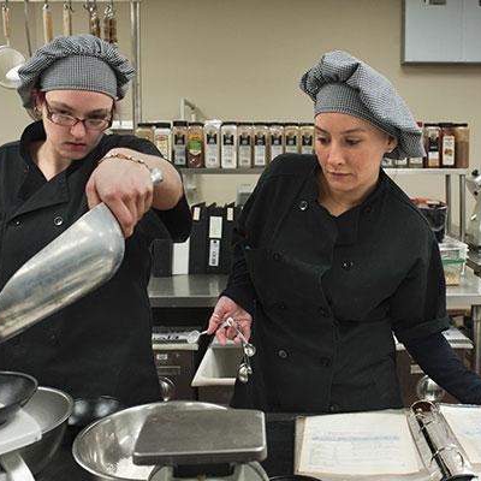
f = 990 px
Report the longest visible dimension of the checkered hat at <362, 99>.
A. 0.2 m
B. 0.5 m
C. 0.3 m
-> C
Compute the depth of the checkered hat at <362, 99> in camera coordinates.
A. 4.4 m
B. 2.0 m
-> B
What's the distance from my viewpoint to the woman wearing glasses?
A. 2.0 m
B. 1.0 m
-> A
